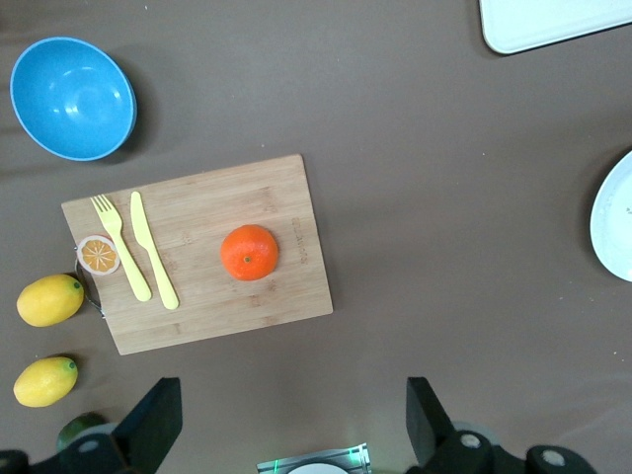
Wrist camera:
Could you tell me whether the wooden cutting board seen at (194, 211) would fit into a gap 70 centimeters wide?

Yes

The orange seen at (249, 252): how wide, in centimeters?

About 7.4 centimeters

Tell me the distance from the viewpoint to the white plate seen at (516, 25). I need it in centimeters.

About 49.3 centimeters

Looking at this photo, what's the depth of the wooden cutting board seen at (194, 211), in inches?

About 20.6 inches

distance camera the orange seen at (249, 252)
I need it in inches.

About 19.1 inches

